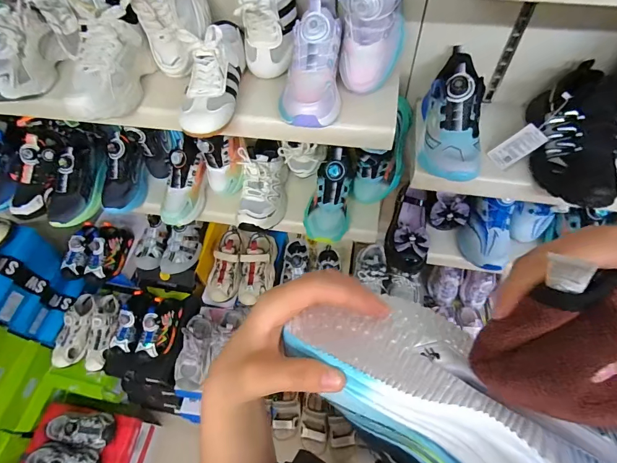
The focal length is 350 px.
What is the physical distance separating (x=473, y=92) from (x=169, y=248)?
833 millimetres

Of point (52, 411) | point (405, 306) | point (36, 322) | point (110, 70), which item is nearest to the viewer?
point (405, 306)

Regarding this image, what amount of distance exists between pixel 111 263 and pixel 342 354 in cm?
99.3

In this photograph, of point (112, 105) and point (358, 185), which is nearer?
point (112, 105)

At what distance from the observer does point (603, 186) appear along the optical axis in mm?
503

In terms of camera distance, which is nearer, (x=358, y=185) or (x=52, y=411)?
(x=358, y=185)

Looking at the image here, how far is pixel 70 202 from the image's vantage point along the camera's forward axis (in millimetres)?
791

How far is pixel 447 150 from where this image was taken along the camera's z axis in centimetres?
54.1

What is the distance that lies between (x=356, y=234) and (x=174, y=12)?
51.9cm

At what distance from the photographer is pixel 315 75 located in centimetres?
50.5

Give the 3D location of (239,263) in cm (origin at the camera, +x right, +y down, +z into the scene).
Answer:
(-20.9, 9.6, 106.2)

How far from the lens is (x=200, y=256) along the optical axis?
104.7 centimetres

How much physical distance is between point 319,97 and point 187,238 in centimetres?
66.9

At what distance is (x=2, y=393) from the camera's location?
93.2 centimetres

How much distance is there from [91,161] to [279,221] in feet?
1.520

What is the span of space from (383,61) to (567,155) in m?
0.310

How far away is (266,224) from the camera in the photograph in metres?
0.753

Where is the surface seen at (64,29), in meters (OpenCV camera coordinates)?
(-0.410, -0.340, 0.592)

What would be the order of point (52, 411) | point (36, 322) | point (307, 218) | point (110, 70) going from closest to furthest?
point (110, 70)
point (307, 218)
point (36, 322)
point (52, 411)

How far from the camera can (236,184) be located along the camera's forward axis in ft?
2.658

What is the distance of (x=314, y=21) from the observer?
19.80 inches

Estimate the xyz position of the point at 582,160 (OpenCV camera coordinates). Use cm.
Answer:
(40.0, -10.3, 51.5)

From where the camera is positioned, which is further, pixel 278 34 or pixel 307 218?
pixel 307 218
